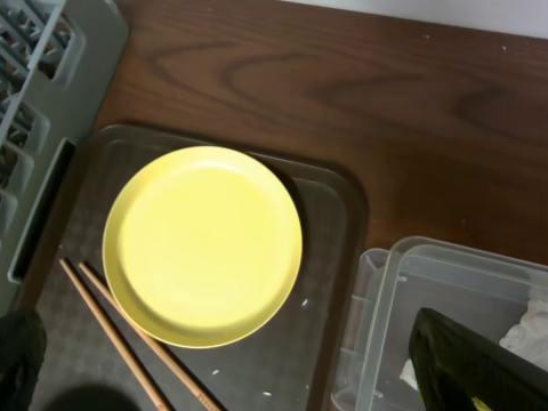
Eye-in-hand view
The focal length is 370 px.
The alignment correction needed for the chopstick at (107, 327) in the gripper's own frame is 10.9 cm left and 17.8 cm down.
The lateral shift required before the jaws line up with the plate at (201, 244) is 2.2 cm left.
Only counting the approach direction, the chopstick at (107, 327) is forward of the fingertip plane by 19.4 cm.
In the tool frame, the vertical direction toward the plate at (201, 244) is down.
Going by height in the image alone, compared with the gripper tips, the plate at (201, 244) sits higher.
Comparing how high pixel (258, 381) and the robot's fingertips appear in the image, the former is lower.
